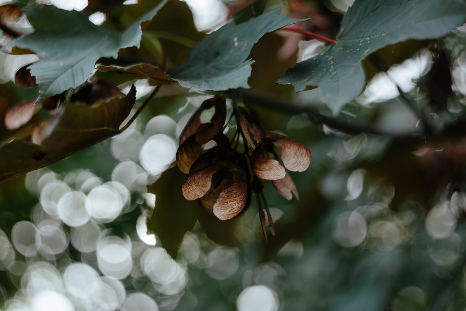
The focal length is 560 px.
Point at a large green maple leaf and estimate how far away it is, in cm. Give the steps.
Position in the image: (227, 54)
Edges: (181, 85), (283, 15)
Apparent size = √((283 - 181)² + (85 - 15)²) = 124 px
Actual size ≈ 6.4 cm
Distance = focal length · actual size / apparent size = 560 · 6.4 / 124 = 28.9 cm
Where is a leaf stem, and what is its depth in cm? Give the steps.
Position in the image: (309, 34)
Edges: (283, 27), (336, 41)
Apparent size = √((336 - 283)² + (41 - 27)²) = 55 px
Actual size ≈ 3.2 cm
Distance = focal length · actual size / apparent size = 560 · 3.2 / 55 = 32.6 cm
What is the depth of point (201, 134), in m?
0.301
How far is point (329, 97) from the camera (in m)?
0.242
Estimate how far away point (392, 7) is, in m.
0.278
